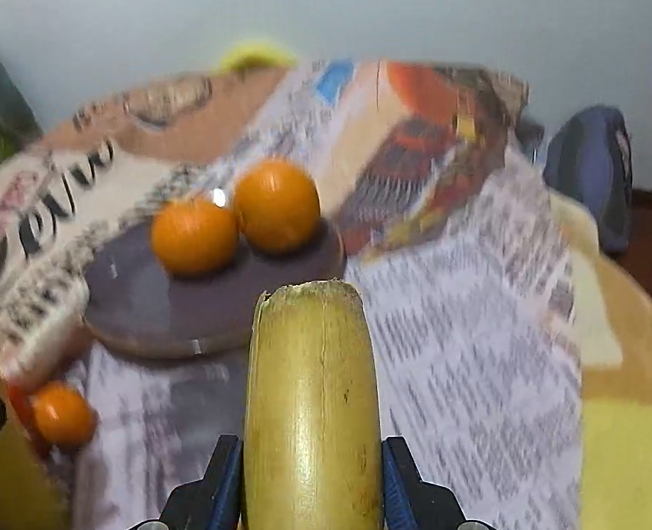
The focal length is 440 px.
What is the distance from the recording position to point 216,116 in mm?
558

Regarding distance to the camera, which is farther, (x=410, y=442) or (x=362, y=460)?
(x=410, y=442)

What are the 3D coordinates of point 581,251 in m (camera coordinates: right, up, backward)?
(0.199, 0.018, -0.304)

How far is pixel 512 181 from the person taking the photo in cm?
40.2

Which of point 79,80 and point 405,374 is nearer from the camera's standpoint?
point 405,374

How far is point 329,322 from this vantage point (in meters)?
0.120

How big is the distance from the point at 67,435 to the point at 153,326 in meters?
0.095

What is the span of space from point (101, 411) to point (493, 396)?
22.4cm

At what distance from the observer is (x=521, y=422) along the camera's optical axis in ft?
0.662

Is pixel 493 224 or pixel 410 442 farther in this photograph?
pixel 493 224

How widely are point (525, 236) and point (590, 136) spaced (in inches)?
43.26

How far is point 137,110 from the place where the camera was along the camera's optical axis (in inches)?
21.98

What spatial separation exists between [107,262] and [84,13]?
1.367 metres

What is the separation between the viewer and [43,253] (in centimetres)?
37.5

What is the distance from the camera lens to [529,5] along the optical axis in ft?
3.499

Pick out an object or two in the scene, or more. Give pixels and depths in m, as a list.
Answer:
- newspaper-covered round table (470, 357): 0.237 m

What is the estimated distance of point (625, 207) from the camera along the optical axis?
1.128 meters

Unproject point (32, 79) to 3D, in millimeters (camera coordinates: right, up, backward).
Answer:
(-1072, 761, -1283)
